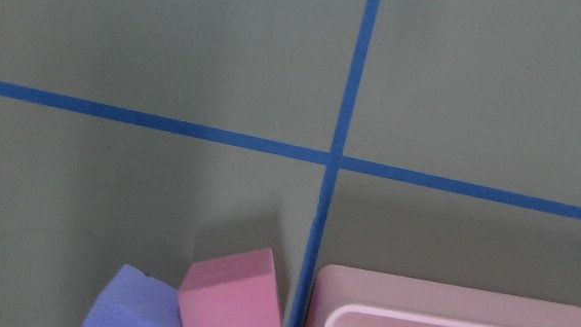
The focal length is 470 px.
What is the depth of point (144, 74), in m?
0.347
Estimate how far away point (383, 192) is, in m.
0.368
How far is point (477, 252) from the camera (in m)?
0.376
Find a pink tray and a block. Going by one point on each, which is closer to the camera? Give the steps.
Pink tray: pixel (418, 319), depth ≈ 26.5 cm
Block: pixel (229, 293), depth ≈ 29.7 cm
Depths: 26.5 < 29.7
Answer: pink tray
